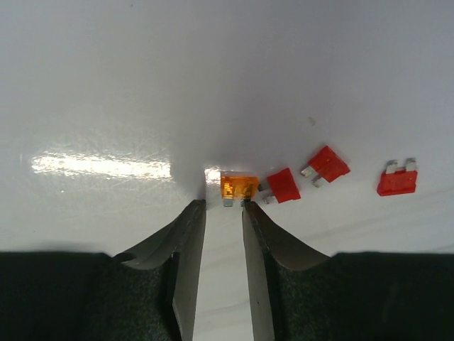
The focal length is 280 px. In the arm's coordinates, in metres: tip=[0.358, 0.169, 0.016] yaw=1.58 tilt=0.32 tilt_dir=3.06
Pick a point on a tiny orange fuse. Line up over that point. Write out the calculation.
Tiny orange fuse: at (240, 186)
Going straight down, the gripper lands at: (218, 203)
Error right in the image ≈ 0.012 m
Error up in the image ≈ 0.012 m
Image right, in the arm's axes = (cos(yaw), sin(yaw)) = (cos(1.58), sin(1.58)) = (-0.009, 1.000)
Image up, in the arm's axes = (-sin(yaw), cos(yaw)) = (-1.000, -0.009)
Move = error right × image right + error up × image up = 0.012 × (-0.009, 1.000) + 0.012 × (-1.000, -0.009) = (-0.012, 0.012) m
Target = tip + move = (0.358, 0.169) + (-0.012, 0.012) = (0.346, 0.181) m
Length of the move = √((-0.012)² + 0.012²) = 0.017 m
Lined up already (within 0.02 m)? 0.017 < 0.02, so yes
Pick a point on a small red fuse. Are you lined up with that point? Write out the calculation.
Small red fuse: at (396, 180)
Going straight down, the gripper lands at: (218, 203)
Error right in the image ≈ 0.093 m
Error up in the image ≈ 0.013 m
Image right, in the arm's axes = (cos(yaw), sin(yaw)) = (cos(1.58), sin(1.58)) = (-0.009, 1.000)
Image up, in the arm's axes = (-sin(yaw), cos(yaw)) = (-1.000, -0.009)
Move = error right × image right + error up × image up = 0.093 × (-0.009, 1.000) + 0.013 × (-1.000, -0.009) = (-0.014, 0.093) m
Target = tip + move = (0.358, 0.169) + (-0.014, 0.093) = (0.344, 0.262) m
Length of the move = √((-0.014)² + 0.093²) = 0.094 m
Lined up (within 0.02 m)? 0.094 ≥ 0.02, so no
